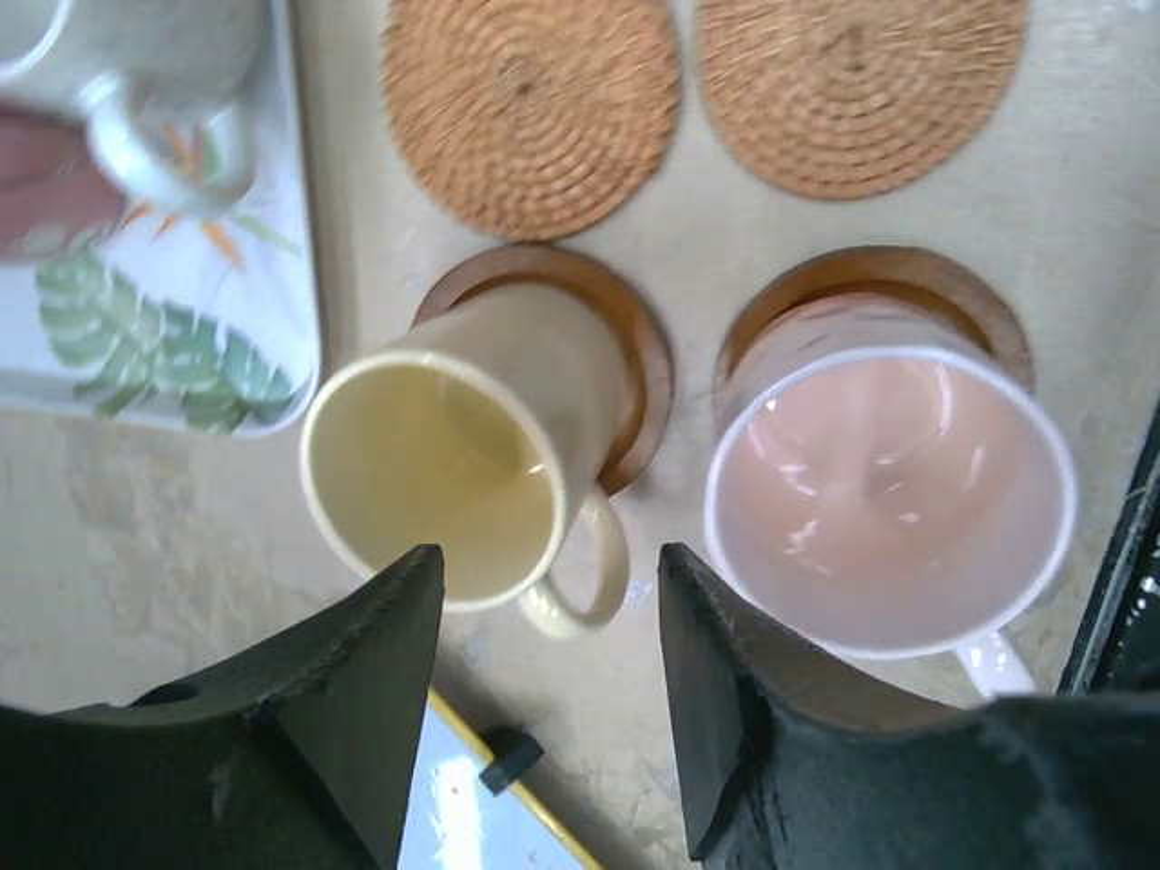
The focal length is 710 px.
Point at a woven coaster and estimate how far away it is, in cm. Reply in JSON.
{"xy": [533, 107], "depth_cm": 24.6}
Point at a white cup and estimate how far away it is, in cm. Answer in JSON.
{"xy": [892, 490], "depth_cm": 25.1}
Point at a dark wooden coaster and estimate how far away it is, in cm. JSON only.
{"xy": [573, 272], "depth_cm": 26.0}
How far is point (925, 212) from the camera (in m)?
0.23
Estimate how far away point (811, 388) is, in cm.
25.0
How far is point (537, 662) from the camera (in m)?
0.35
